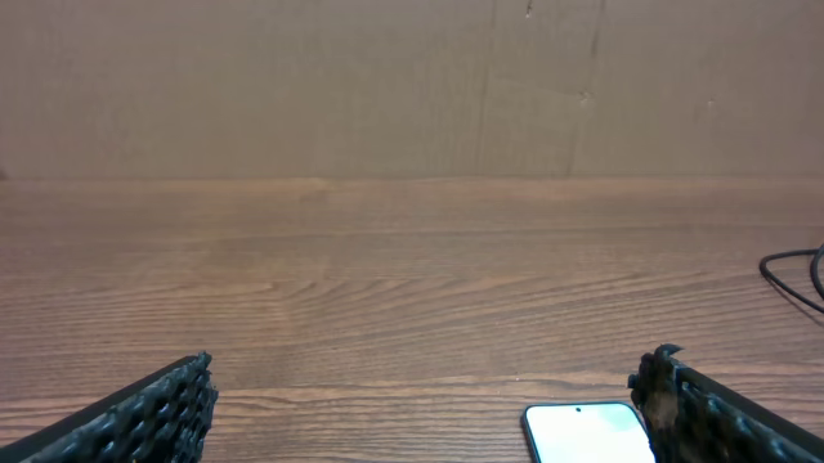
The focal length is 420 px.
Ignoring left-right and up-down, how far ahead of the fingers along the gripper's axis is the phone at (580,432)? roughly 4.3 inches
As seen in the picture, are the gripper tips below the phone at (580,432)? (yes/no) no
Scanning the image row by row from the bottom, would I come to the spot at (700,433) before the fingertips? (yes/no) yes
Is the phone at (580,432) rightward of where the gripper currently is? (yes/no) yes
